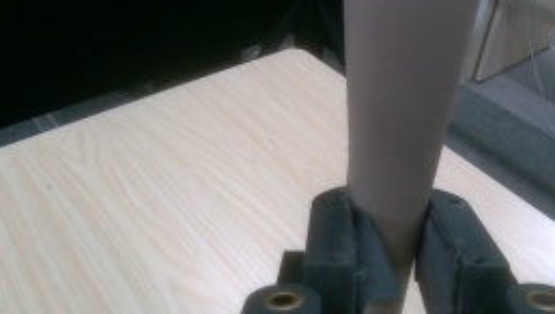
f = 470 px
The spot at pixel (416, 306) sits 39.6 cm from the camera.
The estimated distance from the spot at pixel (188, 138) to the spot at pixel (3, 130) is 75.5 cm.
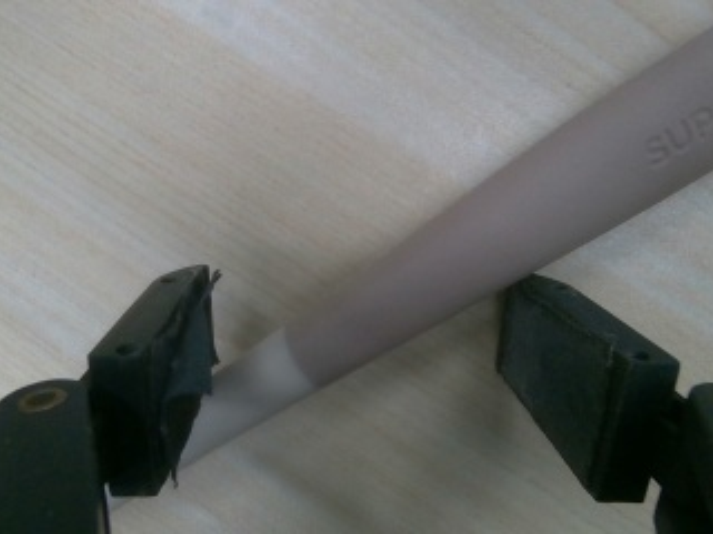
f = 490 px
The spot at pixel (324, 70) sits 11.0 cm from the camera.
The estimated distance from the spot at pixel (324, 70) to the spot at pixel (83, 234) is 7.0 cm.
